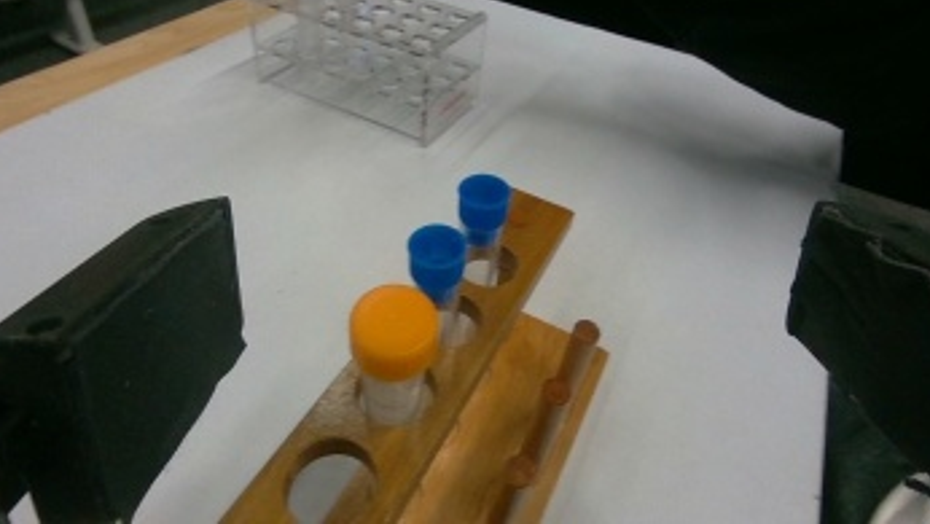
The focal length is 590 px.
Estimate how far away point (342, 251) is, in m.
0.326
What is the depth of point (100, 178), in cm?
35.5
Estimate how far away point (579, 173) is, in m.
0.401
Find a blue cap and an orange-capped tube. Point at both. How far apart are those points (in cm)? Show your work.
Blue cap: pixel (436, 245), depth ≈ 16.1 cm
Orange-capped tube: pixel (393, 321), depth ≈ 13.4 cm
Offset in the image plane ≈ 1.8 cm
Depth offset = 16.1 - 13.4 = 2.7 cm
Distance = √(offset in the image plane² + depth offset²) = √(1.8² + 2.7²) = 3.2 cm
